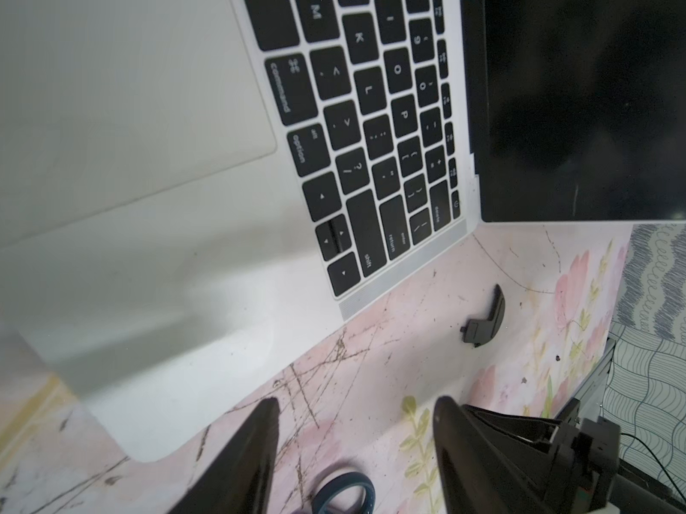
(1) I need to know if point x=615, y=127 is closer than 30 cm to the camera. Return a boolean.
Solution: True
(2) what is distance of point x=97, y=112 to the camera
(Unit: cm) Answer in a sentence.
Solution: The image puts point x=97, y=112 at a depth of 8.4 cm.
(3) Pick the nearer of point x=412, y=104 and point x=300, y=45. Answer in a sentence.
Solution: Between point x=412, y=104 and point x=300, y=45, the one that comes first in depth is point x=300, y=45.
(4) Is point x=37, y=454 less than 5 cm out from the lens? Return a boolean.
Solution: False
